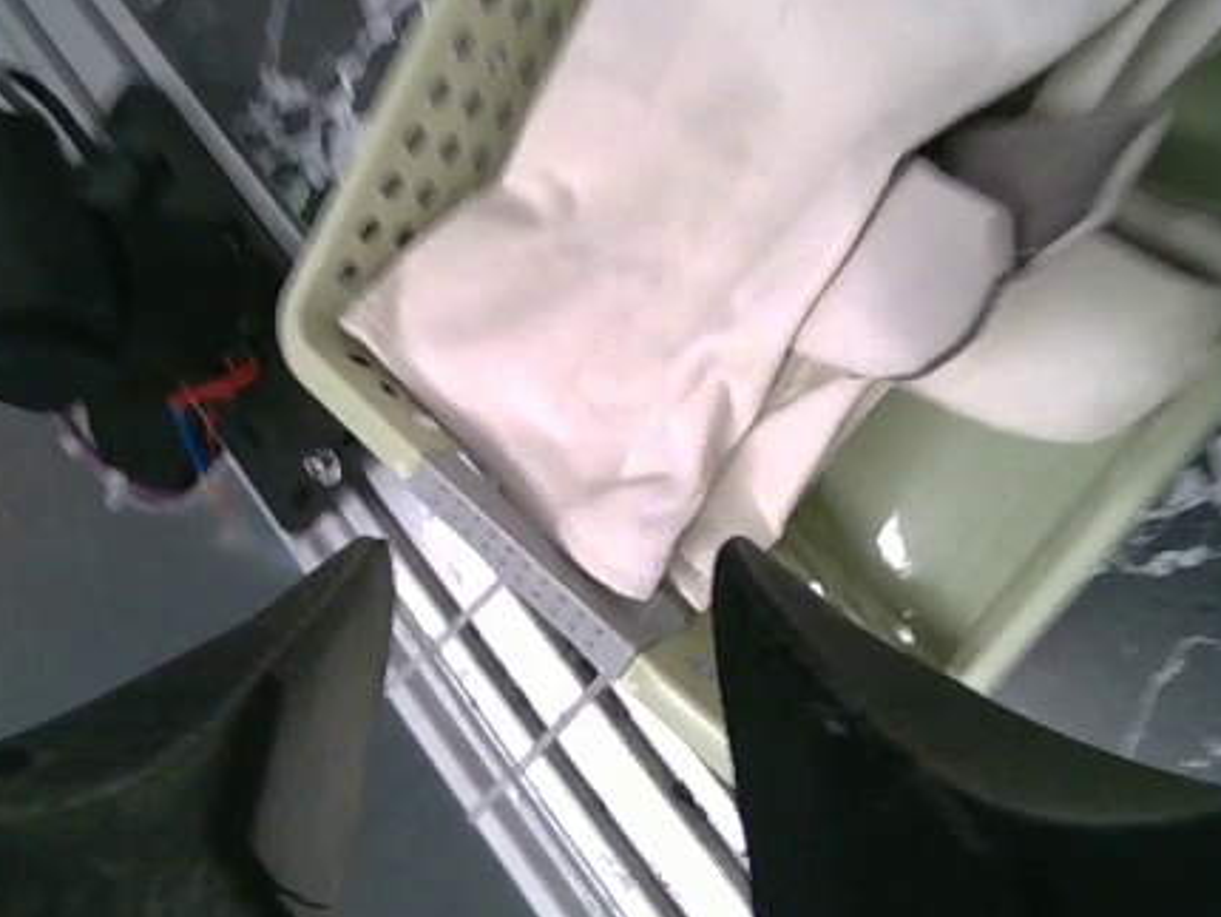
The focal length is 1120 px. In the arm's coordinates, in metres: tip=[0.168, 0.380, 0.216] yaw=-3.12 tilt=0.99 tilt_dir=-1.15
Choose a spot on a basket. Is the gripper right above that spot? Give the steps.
Basket: pixel (952, 532)
Spot straight below the gripper: (910, 491)
Offset right in the picture ≈ 0.012 m
Offset up in the picture ≈ -0.011 m
Picture right, in the arm's axes = (cos(yaw), sin(yaw)) = (cos(-3.12), sin(-3.12)) = (-1.000, -0.022)
Picture up, in the arm's axes = (-sin(yaw), cos(yaw)) = (0.022, -1.000)
Move = offset right * picture right + offset up * picture up = 0.012 * (-1.000, -0.022) + (-0.011) * (0.022, -1.000) = (-0.012, 0.011) m
New position = tip + move = (0.168, 0.380) + (-0.012, 0.011) = (0.156, 0.391) m
Distance to move = sqrt((-0.012)^2 + 0.011^2) = 0.016 m
Lined up (within 0.02 m)? 0.016 < 0.02, so yes
